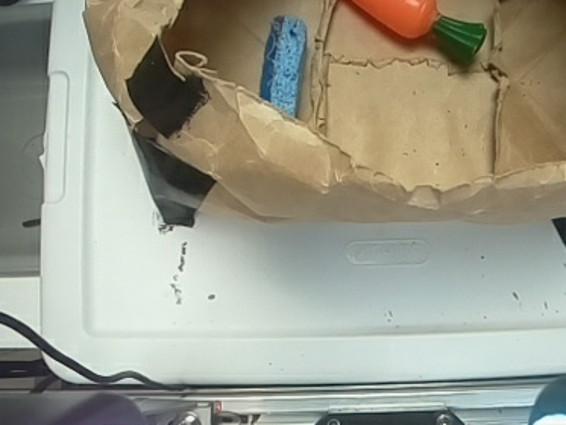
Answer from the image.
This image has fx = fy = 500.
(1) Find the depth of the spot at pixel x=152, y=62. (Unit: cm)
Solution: 19.1 cm
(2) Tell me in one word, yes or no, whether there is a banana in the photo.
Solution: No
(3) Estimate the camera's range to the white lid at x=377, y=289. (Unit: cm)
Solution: 28.9 cm
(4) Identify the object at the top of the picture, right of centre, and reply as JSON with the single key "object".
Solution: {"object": "toy carrot"}
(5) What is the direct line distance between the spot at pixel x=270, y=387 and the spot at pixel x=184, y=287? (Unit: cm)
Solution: 7.8 cm
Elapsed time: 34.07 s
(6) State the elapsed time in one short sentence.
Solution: The elapsed time is 34.07 s.
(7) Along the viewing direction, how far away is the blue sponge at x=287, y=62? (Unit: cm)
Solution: 28.0 cm
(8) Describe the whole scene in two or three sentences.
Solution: A crumpled brown paper bag with a torn or folded rim sits open on a white plastic surface, held by black tape. Inside it are a blue sponge-like strip and an orange toy carrot with a green top. A black cable runs along the lower left, near a metal rail at the bottom of the view.
